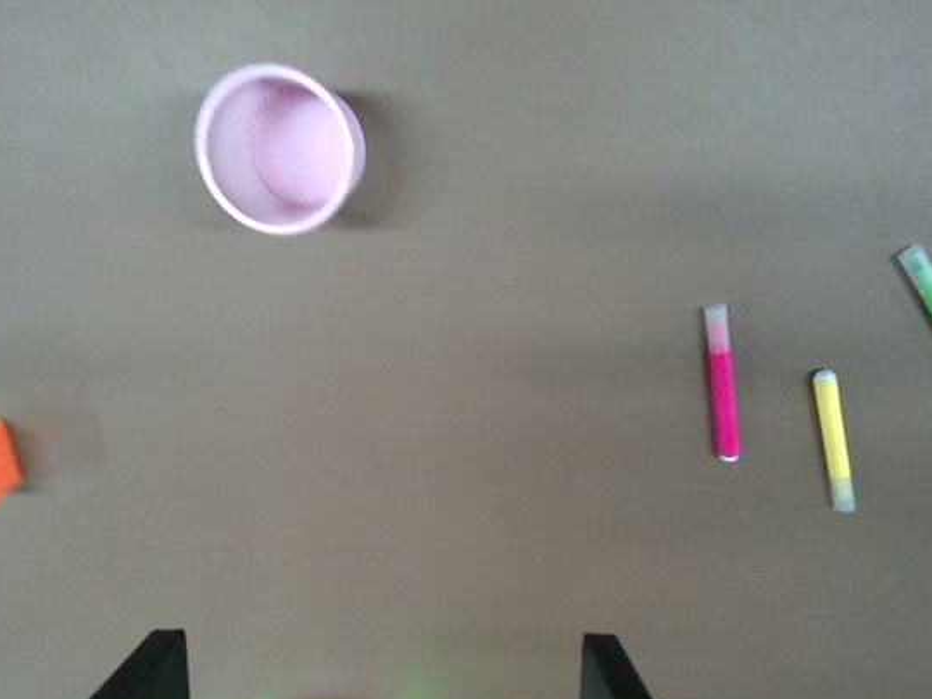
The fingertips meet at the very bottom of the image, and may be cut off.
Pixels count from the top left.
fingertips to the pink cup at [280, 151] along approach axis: 317 mm
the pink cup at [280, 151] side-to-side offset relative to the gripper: 91 mm left
